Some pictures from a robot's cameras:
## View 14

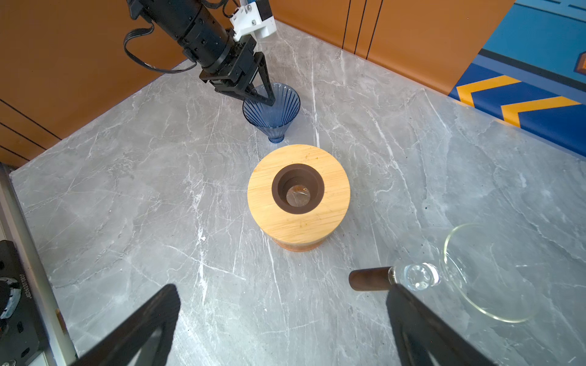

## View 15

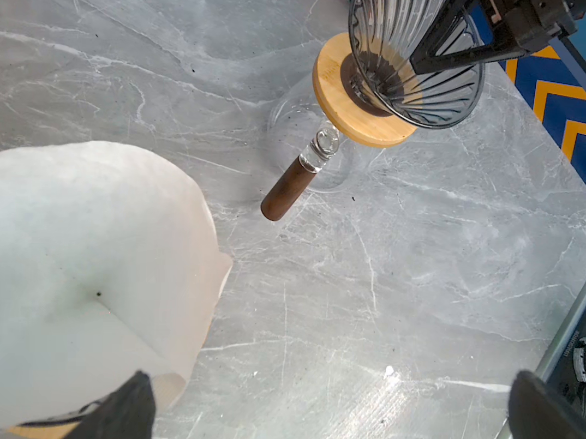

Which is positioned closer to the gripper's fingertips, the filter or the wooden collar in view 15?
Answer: the filter
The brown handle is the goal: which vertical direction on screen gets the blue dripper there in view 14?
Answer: down
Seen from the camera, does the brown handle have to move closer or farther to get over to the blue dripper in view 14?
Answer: farther
